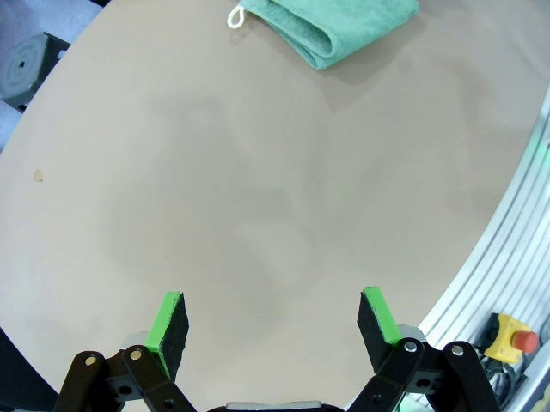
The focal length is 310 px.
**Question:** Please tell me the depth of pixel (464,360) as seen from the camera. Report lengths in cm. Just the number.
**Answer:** 8.4

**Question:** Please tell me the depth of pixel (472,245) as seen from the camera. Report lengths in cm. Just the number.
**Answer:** 32.4

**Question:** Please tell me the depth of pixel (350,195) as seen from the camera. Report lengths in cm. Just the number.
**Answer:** 32.8

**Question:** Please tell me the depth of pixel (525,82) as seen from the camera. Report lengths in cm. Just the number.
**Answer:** 32.8

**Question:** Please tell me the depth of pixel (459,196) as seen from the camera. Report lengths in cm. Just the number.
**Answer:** 32.6

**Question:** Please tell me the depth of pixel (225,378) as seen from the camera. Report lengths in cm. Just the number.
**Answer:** 32.5

